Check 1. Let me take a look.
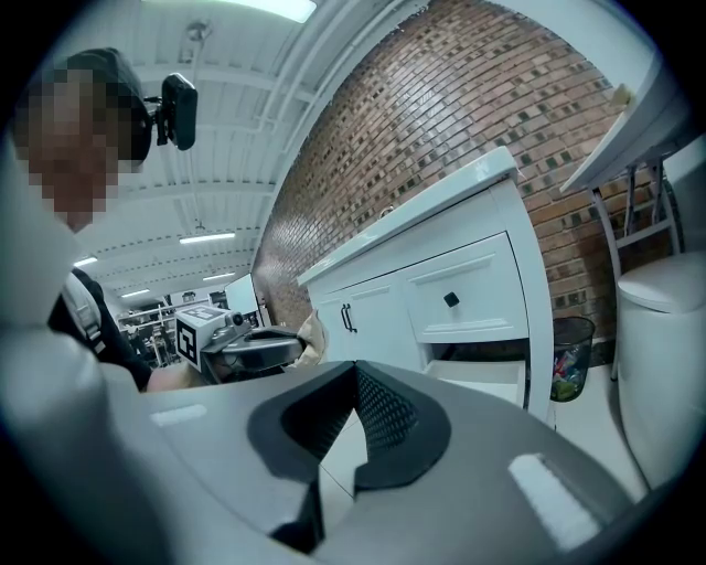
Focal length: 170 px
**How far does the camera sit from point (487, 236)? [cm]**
28.8 cm

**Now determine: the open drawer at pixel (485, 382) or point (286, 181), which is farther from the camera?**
point (286, 181)

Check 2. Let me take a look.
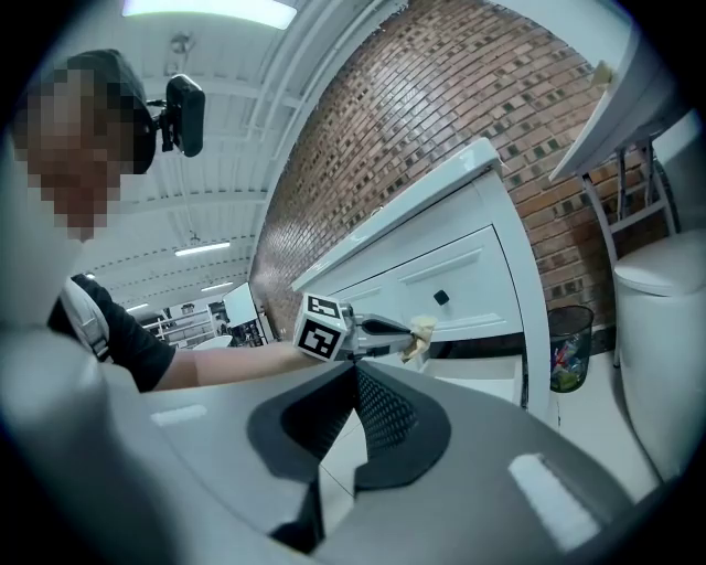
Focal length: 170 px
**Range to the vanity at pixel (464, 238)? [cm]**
30.3 cm

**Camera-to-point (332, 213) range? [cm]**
136.0 cm

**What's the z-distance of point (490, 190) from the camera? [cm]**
24.1 cm

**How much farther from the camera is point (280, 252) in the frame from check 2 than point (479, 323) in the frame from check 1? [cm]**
221.4 cm

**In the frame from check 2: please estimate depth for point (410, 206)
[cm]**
34.1 cm

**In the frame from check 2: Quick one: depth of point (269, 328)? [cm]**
407.8 cm

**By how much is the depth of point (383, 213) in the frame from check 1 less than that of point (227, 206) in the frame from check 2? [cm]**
148.6 cm

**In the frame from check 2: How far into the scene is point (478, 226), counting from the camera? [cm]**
28.0 cm

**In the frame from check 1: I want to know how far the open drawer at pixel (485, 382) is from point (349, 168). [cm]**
149.4 cm

